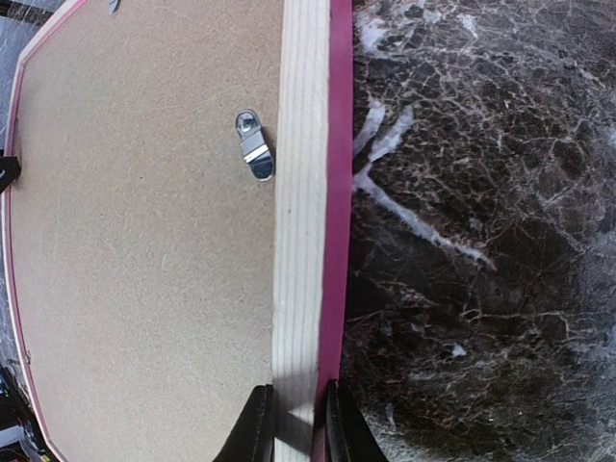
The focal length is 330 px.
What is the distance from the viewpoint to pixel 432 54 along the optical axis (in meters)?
0.081

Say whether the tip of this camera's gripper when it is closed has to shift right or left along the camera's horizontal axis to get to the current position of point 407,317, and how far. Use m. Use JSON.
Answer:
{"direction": "right", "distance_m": 0.031}

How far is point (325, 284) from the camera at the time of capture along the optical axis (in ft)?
0.276

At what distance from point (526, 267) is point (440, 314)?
0.028 metres

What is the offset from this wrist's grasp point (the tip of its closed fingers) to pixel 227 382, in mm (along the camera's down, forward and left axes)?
(7, 23, 28)

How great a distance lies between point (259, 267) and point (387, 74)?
0.239 ft

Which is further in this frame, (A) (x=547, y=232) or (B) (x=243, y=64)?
(B) (x=243, y=64)

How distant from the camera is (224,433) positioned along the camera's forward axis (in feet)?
0.392

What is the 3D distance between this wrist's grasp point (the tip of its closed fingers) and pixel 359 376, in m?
0.020

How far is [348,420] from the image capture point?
6.9cm

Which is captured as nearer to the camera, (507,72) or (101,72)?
(507,72)

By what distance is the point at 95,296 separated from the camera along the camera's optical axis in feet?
0.533

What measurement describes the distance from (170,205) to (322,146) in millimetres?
74

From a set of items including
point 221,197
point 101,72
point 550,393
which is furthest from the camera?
point 101,72

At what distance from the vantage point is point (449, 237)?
84mm

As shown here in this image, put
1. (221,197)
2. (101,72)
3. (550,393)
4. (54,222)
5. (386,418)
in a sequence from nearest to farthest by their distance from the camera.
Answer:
(550,393)
(386,418)
(221,197)
(101,72)
(54,222)

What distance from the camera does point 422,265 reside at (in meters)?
0.088

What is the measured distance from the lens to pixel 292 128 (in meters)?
0.084

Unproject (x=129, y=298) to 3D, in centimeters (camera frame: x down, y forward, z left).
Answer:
(3.3, 14.5, 8.3)

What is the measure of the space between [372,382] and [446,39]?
4.21 inches

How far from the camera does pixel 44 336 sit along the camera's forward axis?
0.715 feet

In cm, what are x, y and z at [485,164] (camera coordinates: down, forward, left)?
(-1.8, 7.7, -5.0)

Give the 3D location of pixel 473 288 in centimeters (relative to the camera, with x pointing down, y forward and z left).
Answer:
(1.5, 8.1, -4.8)

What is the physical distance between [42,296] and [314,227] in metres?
0.254

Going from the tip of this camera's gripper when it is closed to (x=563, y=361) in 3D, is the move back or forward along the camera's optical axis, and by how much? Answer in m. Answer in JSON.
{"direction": "back", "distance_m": 0.026}

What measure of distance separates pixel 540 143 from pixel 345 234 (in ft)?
0.199

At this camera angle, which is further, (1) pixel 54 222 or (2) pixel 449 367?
(1) pixel 54 222
